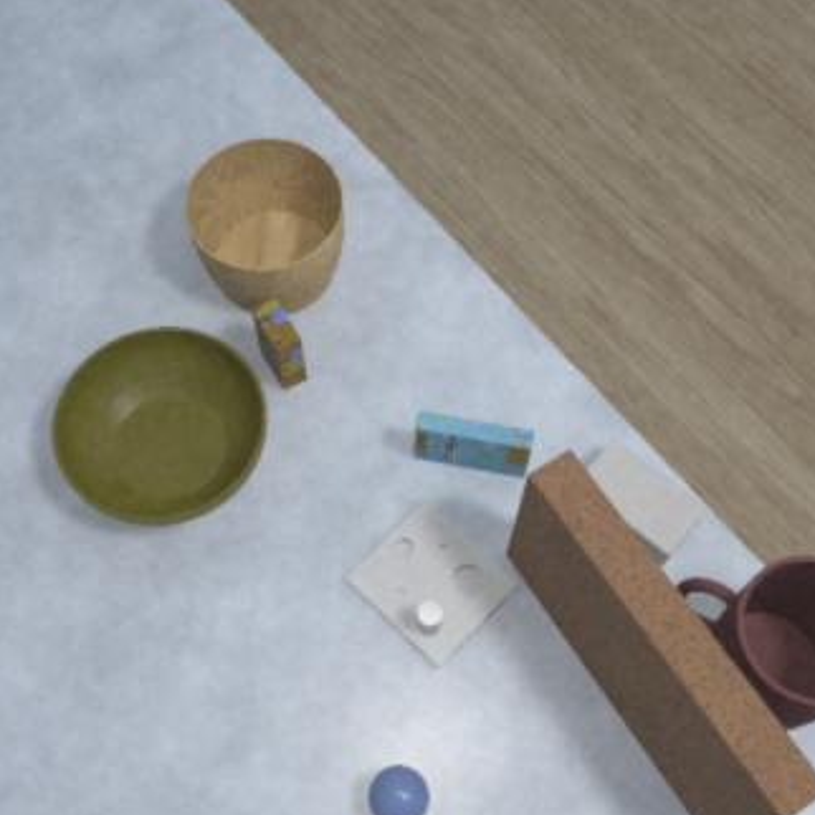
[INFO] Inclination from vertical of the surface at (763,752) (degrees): 90°
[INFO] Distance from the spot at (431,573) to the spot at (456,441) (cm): 10.2 centimetres
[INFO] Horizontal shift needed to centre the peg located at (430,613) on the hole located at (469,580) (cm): 4.6 centimetres
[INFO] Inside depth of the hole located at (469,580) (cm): 0.8 centimetres
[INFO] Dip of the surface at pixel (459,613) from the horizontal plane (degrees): 0°
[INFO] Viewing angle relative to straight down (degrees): 26°
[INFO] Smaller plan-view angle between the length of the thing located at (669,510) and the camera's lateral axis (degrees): 41°
